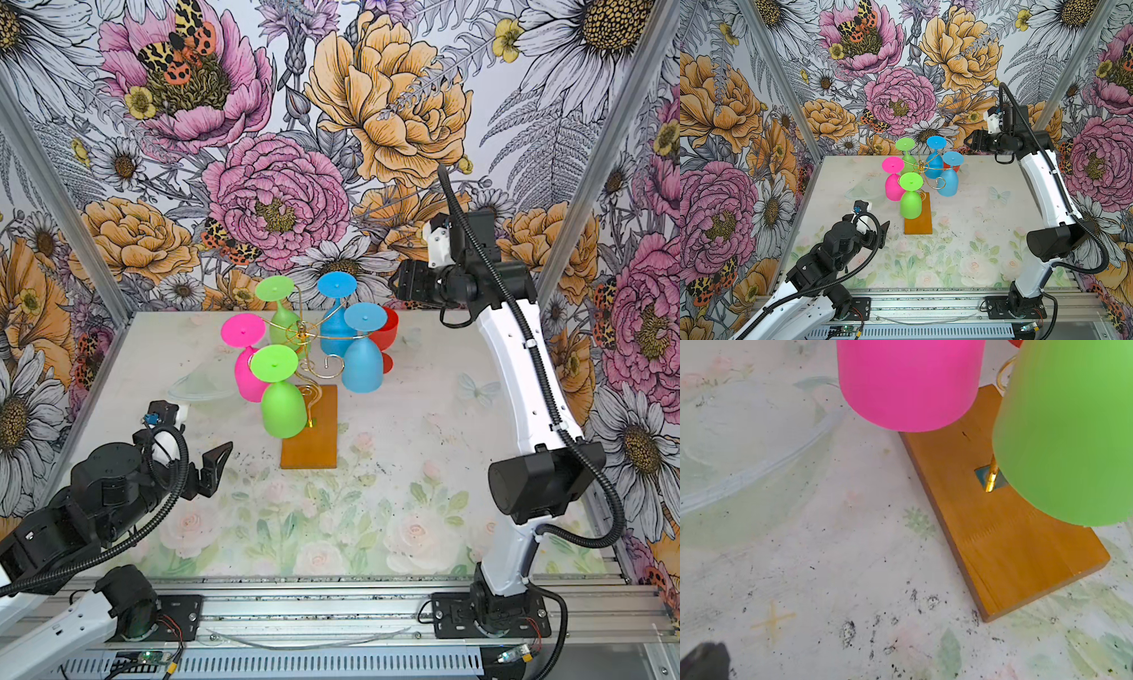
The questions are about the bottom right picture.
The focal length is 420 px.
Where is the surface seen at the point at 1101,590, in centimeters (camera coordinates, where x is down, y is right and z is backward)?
(6.2, 16.7, -37.0)

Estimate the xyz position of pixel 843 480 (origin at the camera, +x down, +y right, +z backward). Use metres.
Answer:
(-0.029, -0.061, -0.419)

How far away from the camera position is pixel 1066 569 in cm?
35.6

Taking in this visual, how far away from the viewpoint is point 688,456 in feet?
1.418

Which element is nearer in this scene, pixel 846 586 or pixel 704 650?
pixel 704 650

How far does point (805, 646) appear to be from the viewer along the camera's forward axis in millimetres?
350

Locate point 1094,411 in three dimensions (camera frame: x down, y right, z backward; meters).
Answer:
(-0.034, 0.069, -0.147)

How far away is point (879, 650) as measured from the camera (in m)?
0.348

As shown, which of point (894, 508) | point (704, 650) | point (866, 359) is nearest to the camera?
point (704, 650)

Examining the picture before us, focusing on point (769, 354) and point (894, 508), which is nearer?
point (894, 508)

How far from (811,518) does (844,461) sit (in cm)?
6.5

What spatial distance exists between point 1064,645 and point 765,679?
0.743ft

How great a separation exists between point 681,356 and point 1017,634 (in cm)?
46.9

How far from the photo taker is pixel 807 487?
1.365 ft

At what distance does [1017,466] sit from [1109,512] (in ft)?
0.145

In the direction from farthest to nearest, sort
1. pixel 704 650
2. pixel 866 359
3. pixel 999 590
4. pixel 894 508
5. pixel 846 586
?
pixel 894 508 → pixel 846 586 → pixel 999 590 → pixel 866 359 → pixel 704 650

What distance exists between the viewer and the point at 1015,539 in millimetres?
369

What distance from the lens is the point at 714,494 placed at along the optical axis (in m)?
0.411

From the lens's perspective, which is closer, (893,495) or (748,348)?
(893,495)

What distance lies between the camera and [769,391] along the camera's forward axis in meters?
0.476

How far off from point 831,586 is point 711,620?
0.092 meters

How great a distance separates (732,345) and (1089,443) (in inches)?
19.17

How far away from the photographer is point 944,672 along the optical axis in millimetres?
341
